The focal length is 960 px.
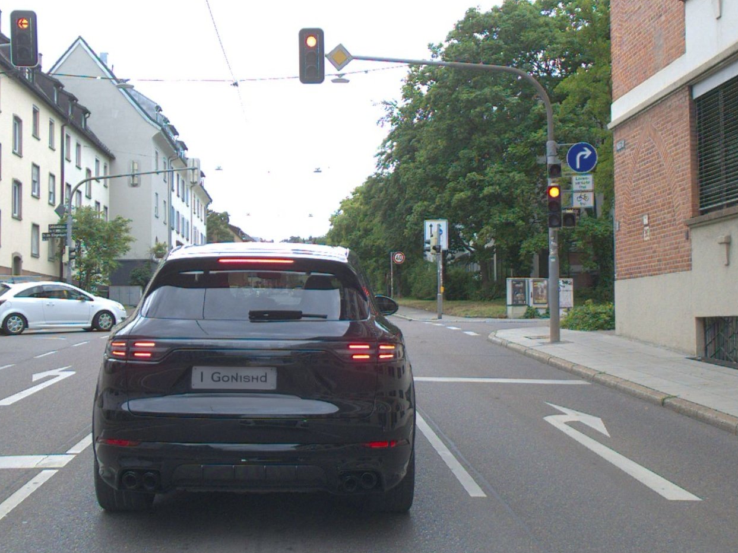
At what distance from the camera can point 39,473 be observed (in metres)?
7.19

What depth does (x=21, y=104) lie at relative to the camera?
45543 millimetres

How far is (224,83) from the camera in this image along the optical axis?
27.8 metres

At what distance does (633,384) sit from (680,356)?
3.56 m

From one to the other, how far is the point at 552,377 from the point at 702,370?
6.92 feet

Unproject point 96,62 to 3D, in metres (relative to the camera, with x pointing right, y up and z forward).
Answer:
(-19.52, 14.64, 67.67)

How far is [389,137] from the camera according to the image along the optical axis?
53953 mm

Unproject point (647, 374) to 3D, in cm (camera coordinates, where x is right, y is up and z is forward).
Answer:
(396, -133, 1385)

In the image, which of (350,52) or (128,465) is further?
(350,52)

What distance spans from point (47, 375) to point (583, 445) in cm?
870

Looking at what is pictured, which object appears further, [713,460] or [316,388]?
[713,460]

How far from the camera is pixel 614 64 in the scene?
20.2 metres

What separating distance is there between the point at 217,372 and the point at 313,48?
14686 millimetres

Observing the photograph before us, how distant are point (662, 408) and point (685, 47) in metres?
7.77

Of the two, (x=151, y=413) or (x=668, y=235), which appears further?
(x=668, y=235)

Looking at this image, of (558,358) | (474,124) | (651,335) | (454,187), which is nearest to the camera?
(558,358)

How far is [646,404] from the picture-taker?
11654mm

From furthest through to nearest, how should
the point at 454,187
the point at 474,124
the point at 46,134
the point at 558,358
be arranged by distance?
1. the point at 46,134
2. the point at 474,124
3. the point at 454,187
4. the point at 558,358

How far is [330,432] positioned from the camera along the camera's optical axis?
17.4ft

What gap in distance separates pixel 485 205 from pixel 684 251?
2528 centimetres

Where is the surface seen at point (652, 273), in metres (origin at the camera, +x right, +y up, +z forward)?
(5.34, 0.06, 18.34)

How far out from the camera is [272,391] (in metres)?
5.30

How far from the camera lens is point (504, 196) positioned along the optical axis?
41.2 m
